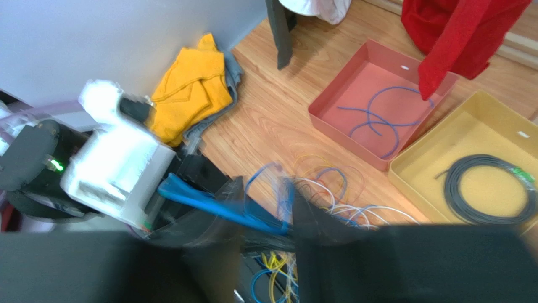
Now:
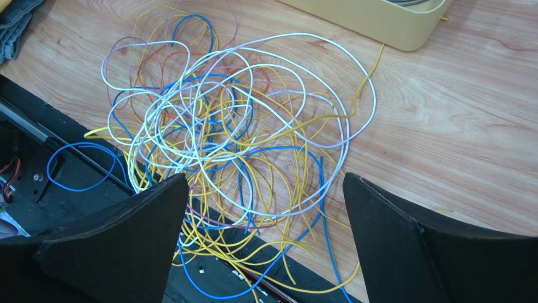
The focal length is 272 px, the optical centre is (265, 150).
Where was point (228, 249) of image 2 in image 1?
out of view
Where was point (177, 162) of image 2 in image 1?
hidden
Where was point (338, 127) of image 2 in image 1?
hidden
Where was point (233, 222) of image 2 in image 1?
out of view
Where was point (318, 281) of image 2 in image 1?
out of view
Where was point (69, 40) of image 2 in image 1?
[240, 143]
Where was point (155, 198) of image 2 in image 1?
on the gripper
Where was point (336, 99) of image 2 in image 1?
hidden
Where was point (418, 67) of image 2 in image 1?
hidden
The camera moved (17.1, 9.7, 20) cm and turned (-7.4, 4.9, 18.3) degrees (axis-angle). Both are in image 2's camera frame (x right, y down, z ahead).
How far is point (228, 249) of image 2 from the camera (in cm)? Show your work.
Match in image 1: out of view, so can't triangulate
Depth ≈ 26.2 cm
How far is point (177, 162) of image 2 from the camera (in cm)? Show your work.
Match in image 1: hidden, so can't triangulate
Depth ≈ 25.9 cm
